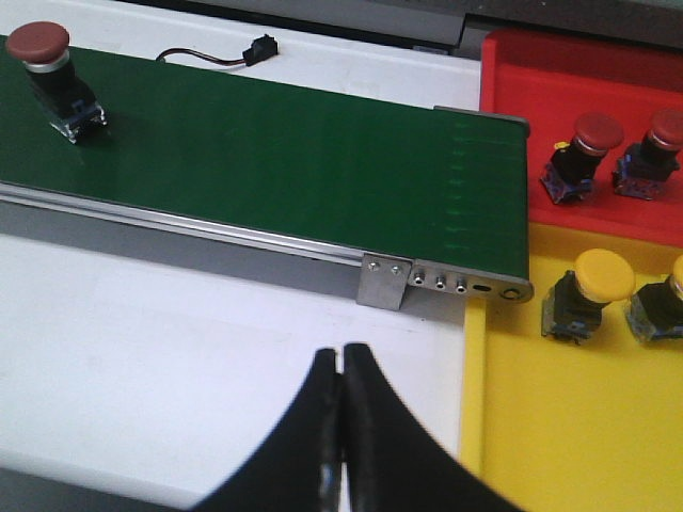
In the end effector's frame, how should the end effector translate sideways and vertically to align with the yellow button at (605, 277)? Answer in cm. In the end effector's frame, pointing the fingers straight at the yellow button at (605, 277) calls for a shift of 16.4 cm right and 6.7 cm down.
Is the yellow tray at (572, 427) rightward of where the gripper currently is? yes
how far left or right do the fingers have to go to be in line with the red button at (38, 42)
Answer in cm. Seen from the wrist camera, the red button at (38, 42) is offset from the fingertips by 19.1 cm left.
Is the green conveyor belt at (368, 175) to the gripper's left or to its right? The lateral correction needed for the green conveyor belt at (368, 175) is to the right.
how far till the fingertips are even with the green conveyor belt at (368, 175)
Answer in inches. Along where the gripper points, the separation between its tips and the green conveyor belt at (368, 175) is 11.1 in.
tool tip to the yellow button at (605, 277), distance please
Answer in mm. Measured at the fingertips, my distance to the yellow button at (605, 277) is 274 mm.
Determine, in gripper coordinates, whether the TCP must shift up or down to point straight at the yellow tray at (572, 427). In gripper coordinates, pointing straight at the yellow tray at (572, 427) requires the gripper to move down.
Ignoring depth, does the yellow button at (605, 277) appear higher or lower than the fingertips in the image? In the image, the yellow button at (605, 277) appears higher than the fingertips.
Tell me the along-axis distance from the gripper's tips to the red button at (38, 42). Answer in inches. Along the tool axis, the red button at (38, 42) sits beyond the tool tip by 10.0 in.
